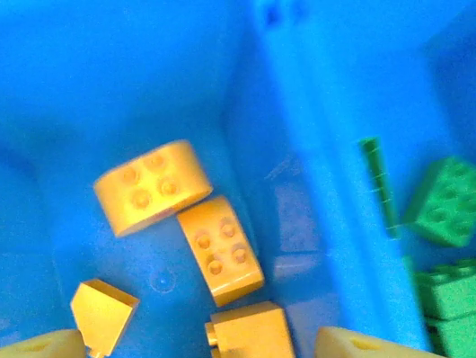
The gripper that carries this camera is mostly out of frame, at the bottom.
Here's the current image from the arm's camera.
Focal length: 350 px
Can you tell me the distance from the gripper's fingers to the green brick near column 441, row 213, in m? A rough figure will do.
0.19 m.
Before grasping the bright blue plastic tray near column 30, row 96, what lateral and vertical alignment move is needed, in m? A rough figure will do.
Left: 0.09 m; up: 0.05 m.
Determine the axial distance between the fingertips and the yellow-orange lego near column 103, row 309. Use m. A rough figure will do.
0.08 m.
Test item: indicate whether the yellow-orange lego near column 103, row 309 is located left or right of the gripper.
Left.
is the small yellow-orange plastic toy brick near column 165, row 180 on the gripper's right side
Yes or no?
No.
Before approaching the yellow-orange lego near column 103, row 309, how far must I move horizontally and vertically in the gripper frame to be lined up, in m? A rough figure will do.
Left: 0.05 m; down: 0.06 m.
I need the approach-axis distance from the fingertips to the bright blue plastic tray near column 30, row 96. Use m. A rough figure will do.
0.12 m.
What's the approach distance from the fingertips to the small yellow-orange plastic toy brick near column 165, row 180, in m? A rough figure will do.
0.11 m.
